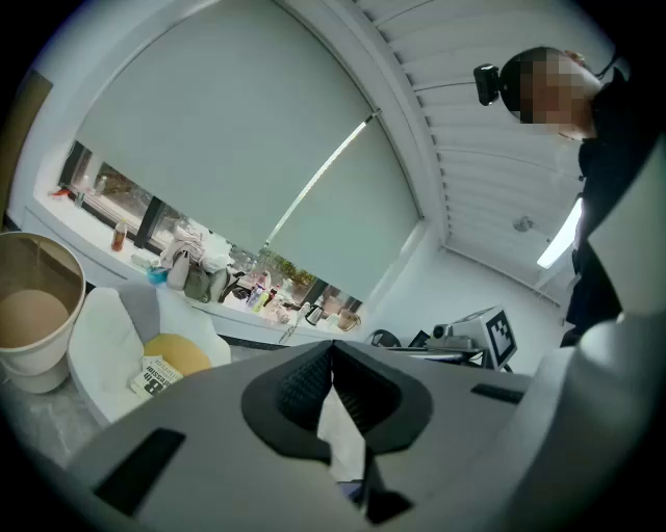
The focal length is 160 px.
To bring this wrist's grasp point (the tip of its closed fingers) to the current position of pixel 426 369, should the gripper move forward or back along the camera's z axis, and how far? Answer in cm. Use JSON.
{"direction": "back", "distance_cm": 4.8}

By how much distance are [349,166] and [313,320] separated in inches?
65.39

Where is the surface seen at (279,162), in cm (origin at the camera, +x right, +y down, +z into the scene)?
(-39.0, -77.1, 100.4)

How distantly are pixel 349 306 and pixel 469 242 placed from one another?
271.9cm

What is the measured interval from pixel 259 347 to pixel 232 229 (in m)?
1.090

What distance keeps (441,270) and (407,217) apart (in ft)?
4.799

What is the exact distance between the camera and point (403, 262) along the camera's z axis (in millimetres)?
2368

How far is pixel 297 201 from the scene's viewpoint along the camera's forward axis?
120.9 centimetres

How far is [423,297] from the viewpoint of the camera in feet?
8.973

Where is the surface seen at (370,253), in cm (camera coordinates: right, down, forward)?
(50.5, -17.7, 200.8)

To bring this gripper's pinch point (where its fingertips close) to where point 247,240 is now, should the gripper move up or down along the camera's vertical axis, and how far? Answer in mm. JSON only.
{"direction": "up", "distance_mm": 251}

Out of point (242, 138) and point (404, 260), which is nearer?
point (242, 138)

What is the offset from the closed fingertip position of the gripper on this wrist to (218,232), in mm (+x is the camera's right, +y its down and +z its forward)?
(-811, -296, 840)

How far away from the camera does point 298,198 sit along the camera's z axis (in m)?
1.206

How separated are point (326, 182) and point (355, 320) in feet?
6.065

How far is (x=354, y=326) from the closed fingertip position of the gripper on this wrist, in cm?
232.0

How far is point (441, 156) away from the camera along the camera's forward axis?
1.547 m

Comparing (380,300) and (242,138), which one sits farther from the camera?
(380,300)

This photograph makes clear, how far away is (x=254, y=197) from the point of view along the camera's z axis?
1011mm

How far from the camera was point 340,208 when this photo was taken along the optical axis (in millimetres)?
1477

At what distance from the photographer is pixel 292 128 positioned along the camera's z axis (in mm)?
935

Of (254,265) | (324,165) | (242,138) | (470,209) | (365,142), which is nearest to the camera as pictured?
(242,138)

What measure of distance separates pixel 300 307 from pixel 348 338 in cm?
92.0

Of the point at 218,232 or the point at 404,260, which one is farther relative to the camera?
the point at 404,260

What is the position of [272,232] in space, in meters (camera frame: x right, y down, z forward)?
(-0.479, -0.274, 1.189)

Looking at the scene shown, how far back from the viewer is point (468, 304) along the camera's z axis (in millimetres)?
2292

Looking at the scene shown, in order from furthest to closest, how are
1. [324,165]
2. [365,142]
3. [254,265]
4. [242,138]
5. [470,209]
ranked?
[470,209]
[254,265]
[365,142]
[324,165]
[242,138]
